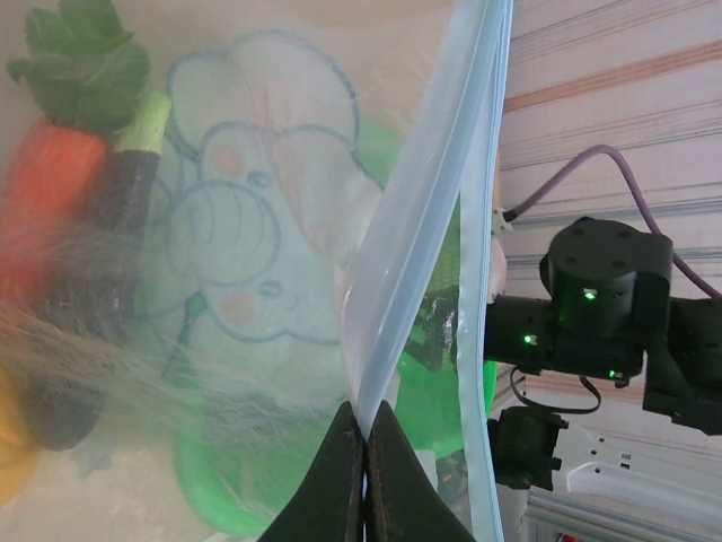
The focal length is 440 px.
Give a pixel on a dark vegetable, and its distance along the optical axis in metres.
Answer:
(107,260), 0.189 metres

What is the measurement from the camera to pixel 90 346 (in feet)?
0.610

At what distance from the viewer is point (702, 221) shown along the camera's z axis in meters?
0.659

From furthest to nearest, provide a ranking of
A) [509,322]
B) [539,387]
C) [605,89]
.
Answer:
1. [539,387]
2. [605,89]
3. [509,322]

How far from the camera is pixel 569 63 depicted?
761 millimetres

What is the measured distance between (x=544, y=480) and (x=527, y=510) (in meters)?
0.428

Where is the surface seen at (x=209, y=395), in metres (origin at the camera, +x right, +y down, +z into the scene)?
(-0.069, 0.060, 0.206)

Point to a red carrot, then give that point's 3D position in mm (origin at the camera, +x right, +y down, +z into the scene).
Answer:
(51, 192), at (-126, -31, 179)

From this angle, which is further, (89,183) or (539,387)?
(539,387)

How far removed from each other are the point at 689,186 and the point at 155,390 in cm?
78.4

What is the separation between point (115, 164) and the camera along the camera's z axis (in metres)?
0.188

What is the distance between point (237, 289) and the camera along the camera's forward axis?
209 mm

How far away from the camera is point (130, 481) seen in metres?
0.194

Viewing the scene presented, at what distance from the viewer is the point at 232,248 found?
0.212 meters

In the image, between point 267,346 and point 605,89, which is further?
point 605,89

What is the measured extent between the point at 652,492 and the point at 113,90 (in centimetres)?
56.4

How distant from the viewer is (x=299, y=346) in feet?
0.700

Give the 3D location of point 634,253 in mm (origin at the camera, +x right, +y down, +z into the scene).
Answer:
(171, -9, 267)

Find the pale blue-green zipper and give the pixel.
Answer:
(423, 237)

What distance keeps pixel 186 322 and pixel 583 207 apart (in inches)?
29.22
